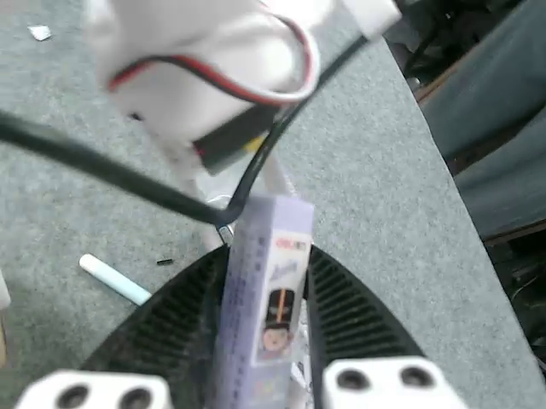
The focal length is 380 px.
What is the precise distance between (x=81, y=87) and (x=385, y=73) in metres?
0.34

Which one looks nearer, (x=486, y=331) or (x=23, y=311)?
(x=23, y=311)

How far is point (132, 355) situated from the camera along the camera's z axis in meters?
0.08

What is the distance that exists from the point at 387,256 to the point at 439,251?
0.239 ft

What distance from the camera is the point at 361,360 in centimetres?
8.3

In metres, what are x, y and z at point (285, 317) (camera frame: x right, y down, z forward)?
(0.002, 0.034, 0.117)

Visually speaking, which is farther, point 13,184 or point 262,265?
point 13,184

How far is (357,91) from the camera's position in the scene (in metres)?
0.45

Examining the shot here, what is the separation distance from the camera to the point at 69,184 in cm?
30.4

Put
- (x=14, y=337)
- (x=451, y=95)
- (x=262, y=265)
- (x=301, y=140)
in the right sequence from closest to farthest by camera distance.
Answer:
(x=262, y=265) → (x=14, y=337) → (x=301, y=140) → (x=451, y=95)

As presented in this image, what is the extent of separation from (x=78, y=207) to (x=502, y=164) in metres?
0.79

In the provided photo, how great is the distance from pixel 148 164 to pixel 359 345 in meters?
0.28

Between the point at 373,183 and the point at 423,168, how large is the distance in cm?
8.3

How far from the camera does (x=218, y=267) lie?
0.400 feet

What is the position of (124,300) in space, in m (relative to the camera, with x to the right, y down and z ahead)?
(-0.119, 0.073, 0.297)

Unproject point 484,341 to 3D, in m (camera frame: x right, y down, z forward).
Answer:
(0.219, 0.147, 0.415)

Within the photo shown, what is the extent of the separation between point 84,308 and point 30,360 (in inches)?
1.80

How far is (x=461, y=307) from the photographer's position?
416 mm

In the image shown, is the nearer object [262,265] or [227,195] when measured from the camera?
[262,265]

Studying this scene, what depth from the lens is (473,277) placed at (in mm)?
436

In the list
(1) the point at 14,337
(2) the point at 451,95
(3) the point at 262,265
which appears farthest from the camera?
(2) the point at 451,95

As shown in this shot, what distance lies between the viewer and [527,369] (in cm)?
42.8

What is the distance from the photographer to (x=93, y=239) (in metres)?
0.30
